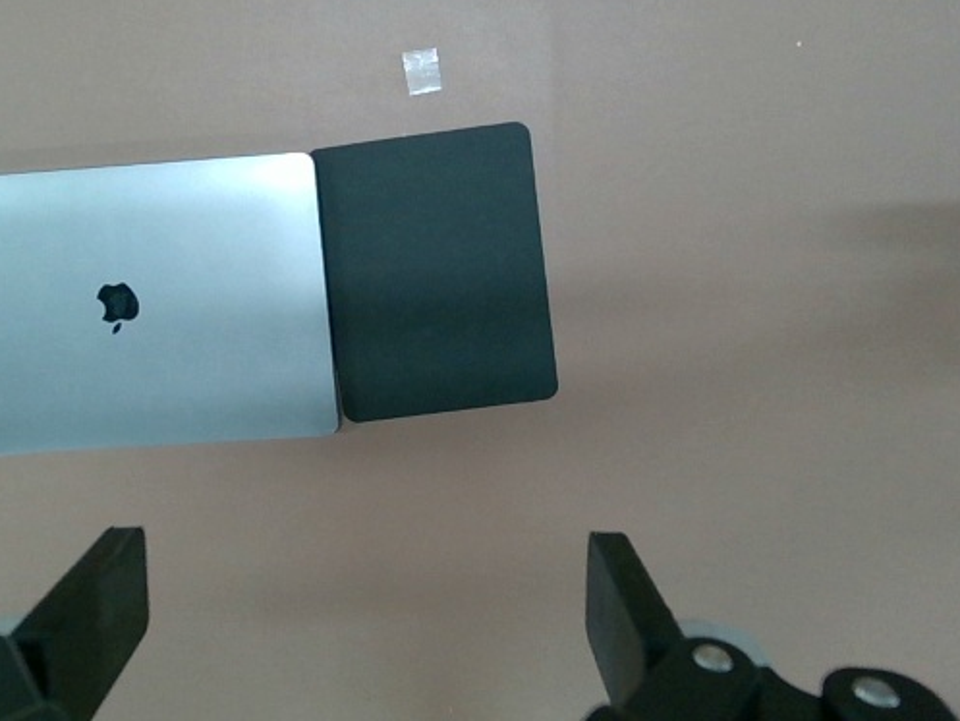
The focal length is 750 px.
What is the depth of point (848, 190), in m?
0.536
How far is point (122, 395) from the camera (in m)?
0.552
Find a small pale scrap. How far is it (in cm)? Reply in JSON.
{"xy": [420, 62], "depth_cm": 52.8}
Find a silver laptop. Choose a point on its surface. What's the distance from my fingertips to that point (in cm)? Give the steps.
Where the fingertips would meet: at (368, 548), depth ≈ 16.4 cm
Silver laptop: at (114, 306), depth ≈ 54.2 cm
Forward = object depth − fingertip depth = 54.2 − 16.4 = 37.8 cm
Right of the fingertips ≈ -20.8 cm
Down from the fingertips ≈ -3.3 cm
Straight-line distance = √(forward² + right² + down²) = √(37.8² + (-20.8)² + (-3.3)²) = 43.3 cm
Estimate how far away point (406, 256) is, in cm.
54.6
